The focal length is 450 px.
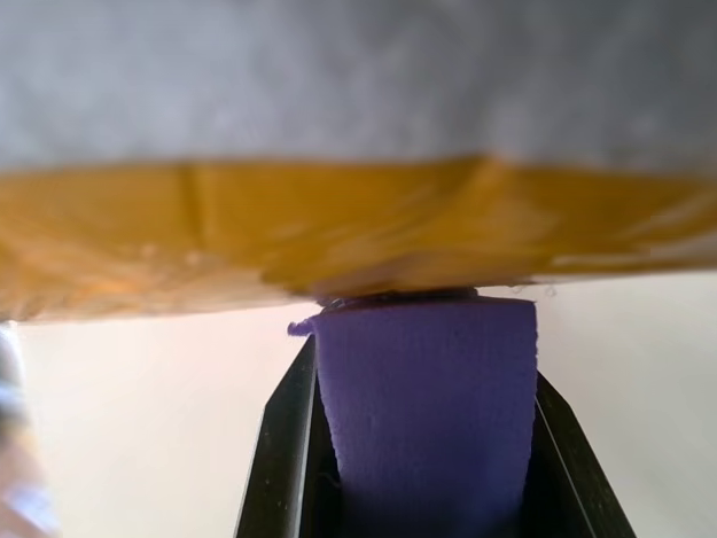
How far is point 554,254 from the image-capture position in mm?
61

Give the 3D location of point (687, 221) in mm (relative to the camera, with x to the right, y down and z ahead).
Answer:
(41, -6, 56)

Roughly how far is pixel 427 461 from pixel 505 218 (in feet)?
0.111

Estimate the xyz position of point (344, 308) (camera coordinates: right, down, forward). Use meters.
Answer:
(-0.002, 0.006, 0.064)

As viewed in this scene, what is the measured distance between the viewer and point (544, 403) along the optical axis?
2.77 inches

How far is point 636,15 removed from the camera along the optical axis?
0.136 ft

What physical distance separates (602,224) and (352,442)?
0.043 meters

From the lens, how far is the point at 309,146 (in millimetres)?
46

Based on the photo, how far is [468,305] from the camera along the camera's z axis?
0.200 feet

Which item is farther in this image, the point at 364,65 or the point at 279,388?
the point at 279,388

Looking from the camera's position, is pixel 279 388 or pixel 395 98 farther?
pixel 279 388

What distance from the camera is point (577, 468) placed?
62mm

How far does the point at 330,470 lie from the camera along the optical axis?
0.203ft

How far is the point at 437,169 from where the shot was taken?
0.048m

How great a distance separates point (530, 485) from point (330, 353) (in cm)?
3.5

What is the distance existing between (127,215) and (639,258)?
69 mm

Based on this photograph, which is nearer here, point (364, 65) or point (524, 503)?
point (364, 65)

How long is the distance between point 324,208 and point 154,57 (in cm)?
2.2

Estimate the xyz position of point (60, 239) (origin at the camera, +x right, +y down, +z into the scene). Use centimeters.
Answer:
(-3.7, -0.4, 5.5)

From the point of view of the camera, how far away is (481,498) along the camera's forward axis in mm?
62

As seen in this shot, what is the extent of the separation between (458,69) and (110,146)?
1.39 inches
